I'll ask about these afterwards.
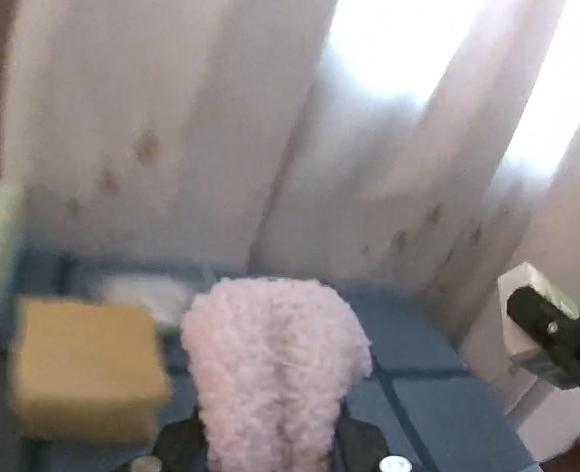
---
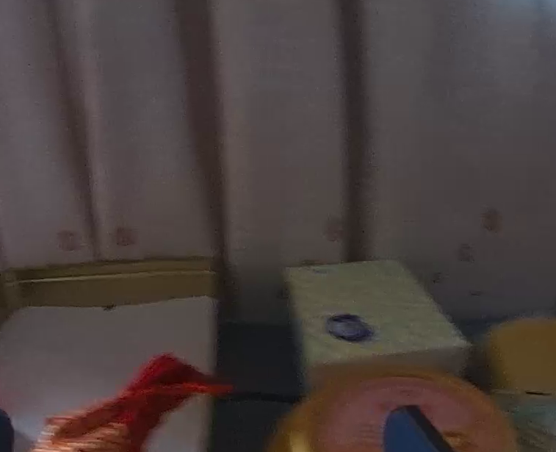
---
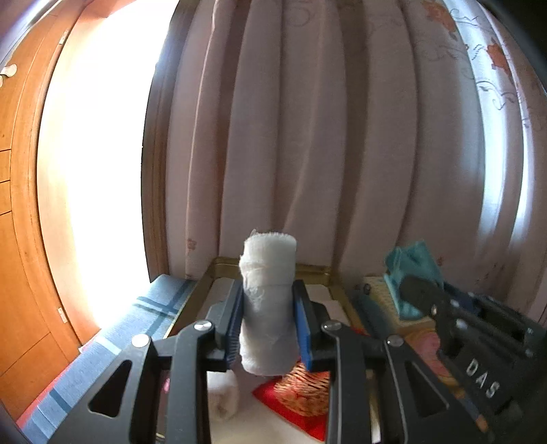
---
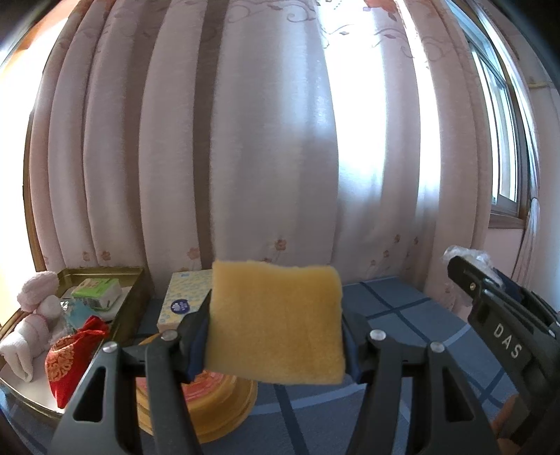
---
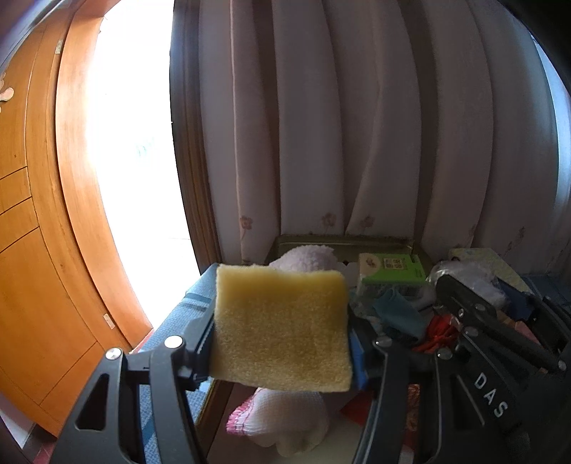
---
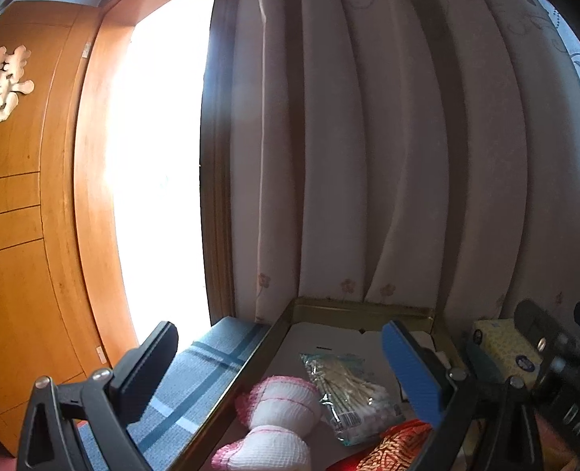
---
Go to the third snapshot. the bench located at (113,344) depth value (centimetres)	17.2
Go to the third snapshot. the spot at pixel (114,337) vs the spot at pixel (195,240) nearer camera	spot at pixel (114,337)
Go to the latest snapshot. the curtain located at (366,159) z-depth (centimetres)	26.0
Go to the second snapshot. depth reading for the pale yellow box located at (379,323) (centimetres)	25.0
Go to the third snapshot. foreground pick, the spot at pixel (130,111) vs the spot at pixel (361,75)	spot at pixel (361,75)
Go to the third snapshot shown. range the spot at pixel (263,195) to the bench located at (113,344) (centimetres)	28.4
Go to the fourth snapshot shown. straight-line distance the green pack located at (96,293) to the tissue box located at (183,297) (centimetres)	12.6
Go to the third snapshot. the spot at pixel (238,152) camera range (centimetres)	26.0
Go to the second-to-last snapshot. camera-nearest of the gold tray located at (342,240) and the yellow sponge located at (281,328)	yellow sponge
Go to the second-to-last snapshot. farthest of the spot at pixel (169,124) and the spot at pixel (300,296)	spot at pixel (169,124)
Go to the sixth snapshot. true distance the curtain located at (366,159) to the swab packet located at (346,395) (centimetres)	23.9
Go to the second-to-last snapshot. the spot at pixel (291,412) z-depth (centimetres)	8.9
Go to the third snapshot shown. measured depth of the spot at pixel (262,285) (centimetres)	10.8
